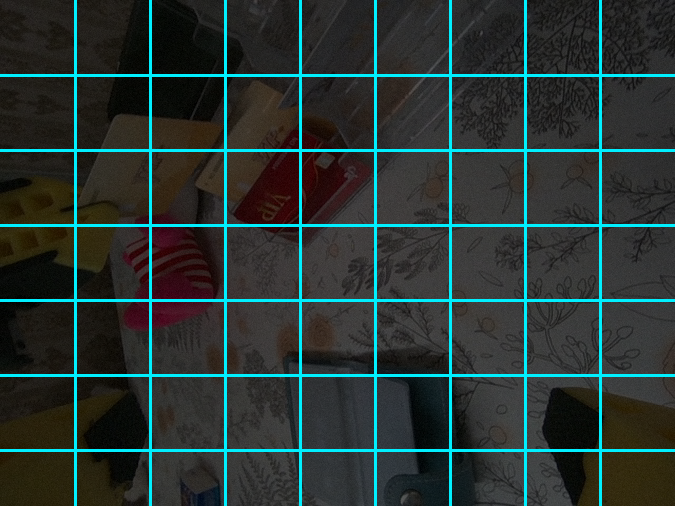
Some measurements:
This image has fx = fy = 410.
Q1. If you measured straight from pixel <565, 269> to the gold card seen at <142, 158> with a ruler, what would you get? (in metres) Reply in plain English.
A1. As the crow flies, pixel <565, 269> to the gold card seen at <142, 158> is 0.204 m.

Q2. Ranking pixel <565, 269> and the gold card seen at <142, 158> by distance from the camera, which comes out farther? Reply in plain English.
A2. Of the two, pixel <565, 269> and the gold card seen at <142, 158>, the farther is the gold card seen at <142, 158>.

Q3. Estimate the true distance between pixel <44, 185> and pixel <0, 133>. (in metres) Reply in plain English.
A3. Pixel <44, 185> and pixel <0, 133> are 0.573 m apart.

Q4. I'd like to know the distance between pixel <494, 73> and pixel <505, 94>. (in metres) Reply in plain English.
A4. The actual distance between pixel <494, 73> and pixel <505, 94> is close to 0.013 m.

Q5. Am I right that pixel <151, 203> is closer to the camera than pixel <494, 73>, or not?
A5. no

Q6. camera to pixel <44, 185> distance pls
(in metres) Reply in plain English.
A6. The z-distance from the camera to pixel <44, 185> is 0.213 m.

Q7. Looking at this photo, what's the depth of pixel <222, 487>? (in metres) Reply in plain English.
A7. From where the picture was taken, pixel <222, 487> is about 0.441 m away.

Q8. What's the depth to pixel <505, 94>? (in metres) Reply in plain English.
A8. In camera coordinates, pixel <505, 94> has a depth of 0.190 m.

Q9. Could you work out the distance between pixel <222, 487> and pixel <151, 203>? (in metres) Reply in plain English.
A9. The straight-line distance between pixel <222, 487> and pixel <151, 203> is 0.346 m.

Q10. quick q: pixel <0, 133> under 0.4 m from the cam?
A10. no

